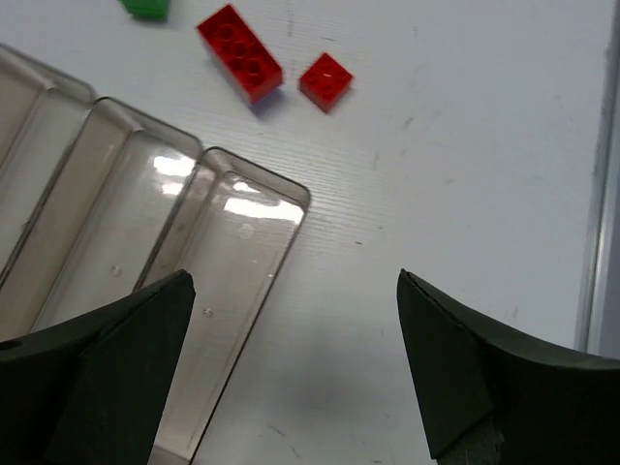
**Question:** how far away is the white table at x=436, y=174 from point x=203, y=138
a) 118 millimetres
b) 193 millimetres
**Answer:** b

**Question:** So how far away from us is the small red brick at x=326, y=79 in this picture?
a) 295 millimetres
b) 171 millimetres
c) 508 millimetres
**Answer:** a

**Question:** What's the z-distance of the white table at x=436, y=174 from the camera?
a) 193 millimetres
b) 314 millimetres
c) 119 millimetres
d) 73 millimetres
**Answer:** b

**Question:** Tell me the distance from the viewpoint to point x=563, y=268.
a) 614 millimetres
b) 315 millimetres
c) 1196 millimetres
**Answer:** b

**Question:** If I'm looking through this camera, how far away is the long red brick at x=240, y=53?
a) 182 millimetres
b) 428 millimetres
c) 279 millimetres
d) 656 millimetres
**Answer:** c

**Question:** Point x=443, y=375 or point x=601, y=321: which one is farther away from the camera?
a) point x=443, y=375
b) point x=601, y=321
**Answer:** b

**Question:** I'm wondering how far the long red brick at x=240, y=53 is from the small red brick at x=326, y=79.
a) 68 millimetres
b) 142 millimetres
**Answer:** a

